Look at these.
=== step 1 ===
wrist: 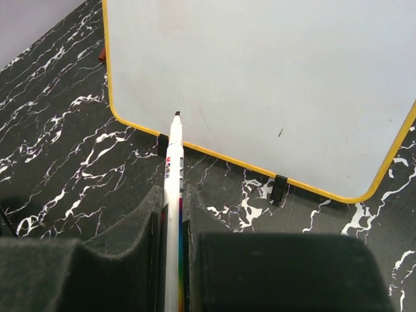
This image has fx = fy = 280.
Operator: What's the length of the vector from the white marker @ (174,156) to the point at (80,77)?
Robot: 45.1 cm
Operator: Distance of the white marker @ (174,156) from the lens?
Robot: 15.6 cm
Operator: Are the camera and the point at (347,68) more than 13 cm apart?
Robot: yes
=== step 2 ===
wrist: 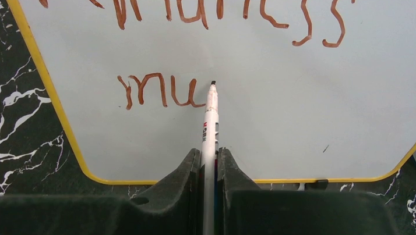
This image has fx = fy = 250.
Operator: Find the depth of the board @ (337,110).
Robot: 22.0 cm
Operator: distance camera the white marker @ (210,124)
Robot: 15.6 cm
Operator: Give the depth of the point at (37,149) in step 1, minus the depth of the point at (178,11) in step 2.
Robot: 28.9 cm
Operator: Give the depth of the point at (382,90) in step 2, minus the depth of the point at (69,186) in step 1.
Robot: -20.0 cm
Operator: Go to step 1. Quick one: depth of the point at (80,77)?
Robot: 51.8 cm
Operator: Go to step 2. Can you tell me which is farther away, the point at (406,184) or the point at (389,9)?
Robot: the point at (406,184)
